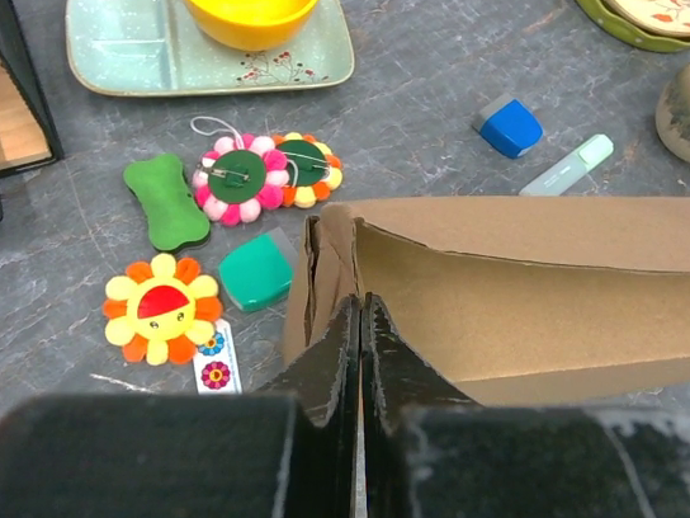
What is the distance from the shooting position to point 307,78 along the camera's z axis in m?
0.417

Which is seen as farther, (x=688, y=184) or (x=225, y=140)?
(x=688, y=184)

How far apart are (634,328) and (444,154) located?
10.63 inches

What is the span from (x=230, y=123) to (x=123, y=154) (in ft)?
0.271

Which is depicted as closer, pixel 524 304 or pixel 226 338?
pixel 524 304

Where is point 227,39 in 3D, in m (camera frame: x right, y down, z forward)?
(-0.090, -0.168, 0.380)

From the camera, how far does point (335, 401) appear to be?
0.250ft

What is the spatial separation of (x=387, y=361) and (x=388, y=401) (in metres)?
0.021

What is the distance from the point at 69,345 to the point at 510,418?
336 millimetres

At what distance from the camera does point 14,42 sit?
1.104 ft

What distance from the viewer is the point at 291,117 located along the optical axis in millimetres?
411

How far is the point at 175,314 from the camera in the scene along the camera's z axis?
1.025 feet

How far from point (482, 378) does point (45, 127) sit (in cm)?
32.1

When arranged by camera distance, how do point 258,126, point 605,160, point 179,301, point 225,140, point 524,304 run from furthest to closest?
point 605,160
point 258,126
point 225,140
point 179,301
point 524,304

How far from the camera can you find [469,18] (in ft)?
1.638

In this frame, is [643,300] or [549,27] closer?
[643,300]

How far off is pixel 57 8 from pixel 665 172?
0.563 meters

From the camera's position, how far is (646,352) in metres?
0.174

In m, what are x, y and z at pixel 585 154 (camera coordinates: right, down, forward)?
(0.213, -0.093, 0.428)

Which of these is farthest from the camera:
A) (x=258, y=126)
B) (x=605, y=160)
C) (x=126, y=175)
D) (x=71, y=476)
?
(x=605, y=160)

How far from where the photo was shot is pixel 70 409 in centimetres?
3.5

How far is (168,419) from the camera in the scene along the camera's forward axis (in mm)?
34

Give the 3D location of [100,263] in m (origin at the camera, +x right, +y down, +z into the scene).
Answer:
(-0.162, 0.003, 0.337)
